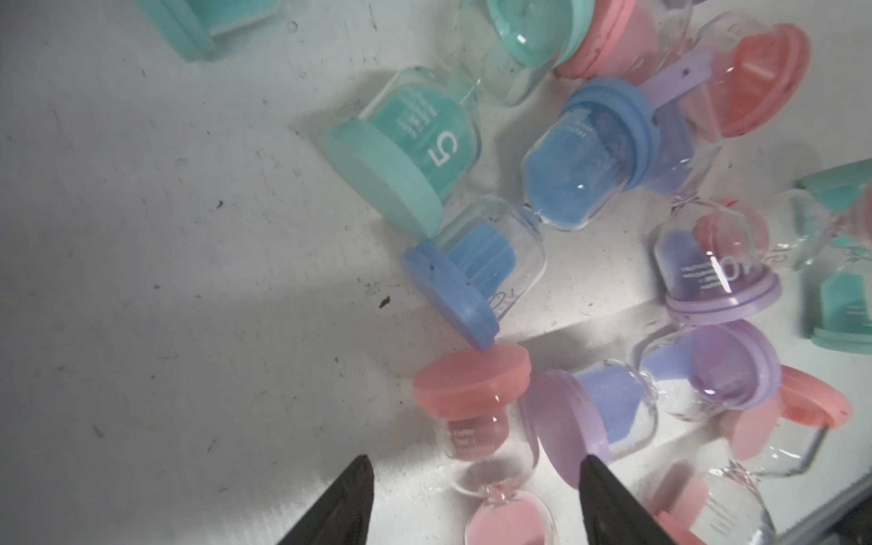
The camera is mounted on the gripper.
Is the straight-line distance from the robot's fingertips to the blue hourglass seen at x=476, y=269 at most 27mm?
nope
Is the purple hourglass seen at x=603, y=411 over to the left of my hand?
nope
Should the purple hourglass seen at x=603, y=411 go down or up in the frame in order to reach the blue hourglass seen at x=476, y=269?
up
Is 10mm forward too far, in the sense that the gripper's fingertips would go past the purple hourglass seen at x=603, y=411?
nope
